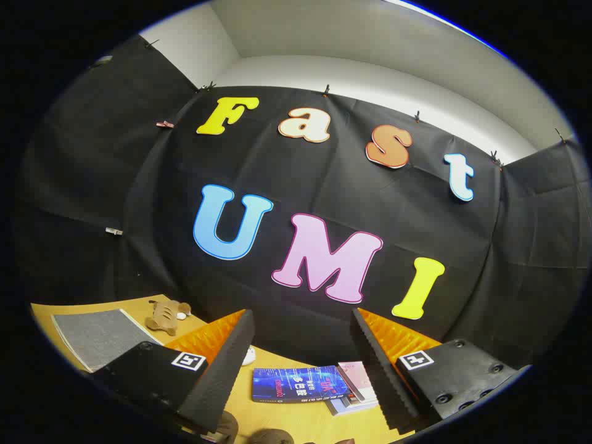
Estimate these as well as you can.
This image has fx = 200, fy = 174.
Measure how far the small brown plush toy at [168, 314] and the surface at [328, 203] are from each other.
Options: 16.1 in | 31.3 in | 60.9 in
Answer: 31.3 in
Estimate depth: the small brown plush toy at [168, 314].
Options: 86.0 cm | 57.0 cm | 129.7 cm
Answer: 57.0 cm
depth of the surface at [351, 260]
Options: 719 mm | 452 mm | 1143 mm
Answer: 719 mm
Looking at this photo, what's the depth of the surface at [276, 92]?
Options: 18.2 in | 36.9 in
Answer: 36.9 in
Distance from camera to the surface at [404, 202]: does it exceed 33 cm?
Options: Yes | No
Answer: Yes
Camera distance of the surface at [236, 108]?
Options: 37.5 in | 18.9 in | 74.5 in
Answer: 37.5 in
